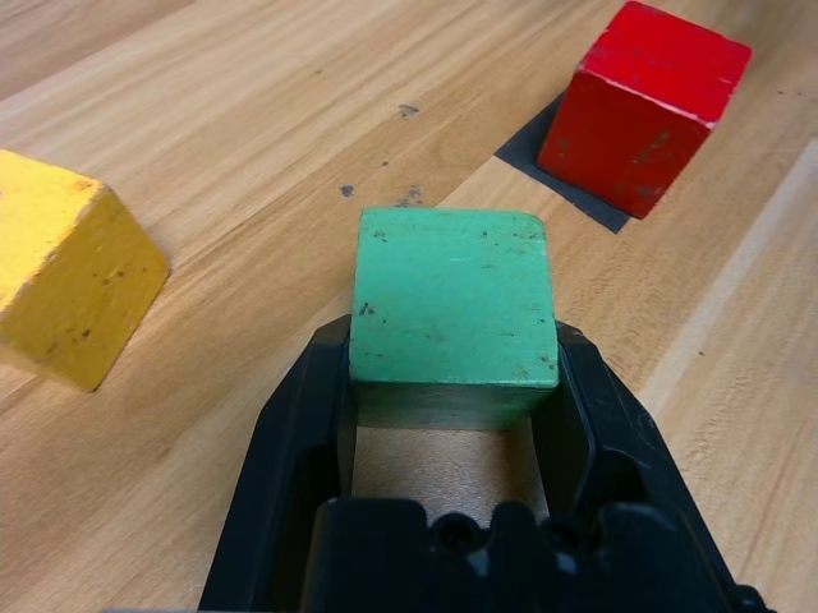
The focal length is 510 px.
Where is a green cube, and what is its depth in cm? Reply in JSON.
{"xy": [454, 313], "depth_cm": 9.4}
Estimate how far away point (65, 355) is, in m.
0.110
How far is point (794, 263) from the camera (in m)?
0.153
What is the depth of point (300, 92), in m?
0.176
